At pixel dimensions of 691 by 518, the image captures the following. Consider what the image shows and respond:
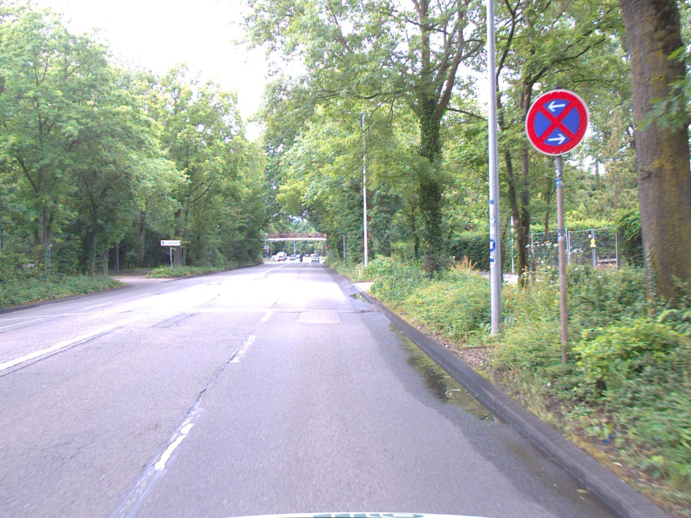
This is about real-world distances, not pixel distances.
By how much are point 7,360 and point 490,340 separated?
6.50 m

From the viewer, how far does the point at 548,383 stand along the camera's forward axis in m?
7.03

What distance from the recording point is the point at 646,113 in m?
6.95

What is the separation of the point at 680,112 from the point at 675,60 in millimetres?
659

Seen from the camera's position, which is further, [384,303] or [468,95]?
[468,95]

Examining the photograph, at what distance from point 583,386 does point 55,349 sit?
7890mm

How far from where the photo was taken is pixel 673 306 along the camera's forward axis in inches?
265

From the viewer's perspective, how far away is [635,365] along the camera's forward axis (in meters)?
5.97

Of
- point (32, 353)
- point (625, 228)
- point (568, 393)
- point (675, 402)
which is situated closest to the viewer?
point (675, 402)

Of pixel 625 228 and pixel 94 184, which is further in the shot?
pixel 94 184

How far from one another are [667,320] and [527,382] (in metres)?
1.43

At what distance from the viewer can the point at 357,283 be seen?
34194 millimetres

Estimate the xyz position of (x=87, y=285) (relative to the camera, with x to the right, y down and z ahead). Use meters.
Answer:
(-11.82, 1.16, 31.75)

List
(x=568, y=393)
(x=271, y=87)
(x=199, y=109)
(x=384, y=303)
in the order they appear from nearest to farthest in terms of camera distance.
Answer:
(x=568, y=393), (x=271, y=87), (x=384, y=303), (x=199, y=109)

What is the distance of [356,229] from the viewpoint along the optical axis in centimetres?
4775

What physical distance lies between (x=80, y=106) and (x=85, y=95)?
300 centimetres

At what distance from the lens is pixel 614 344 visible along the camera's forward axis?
6085 mm

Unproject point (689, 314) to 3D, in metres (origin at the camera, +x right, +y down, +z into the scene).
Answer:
(3.01, 0.46, 6.15)

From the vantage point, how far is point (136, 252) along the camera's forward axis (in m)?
78.1

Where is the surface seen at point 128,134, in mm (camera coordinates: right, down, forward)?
(-9366, -5138, 29820)

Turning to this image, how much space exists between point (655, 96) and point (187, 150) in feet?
180

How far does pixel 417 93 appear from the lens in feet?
56.6

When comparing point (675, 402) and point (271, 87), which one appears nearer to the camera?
point (675, 402)
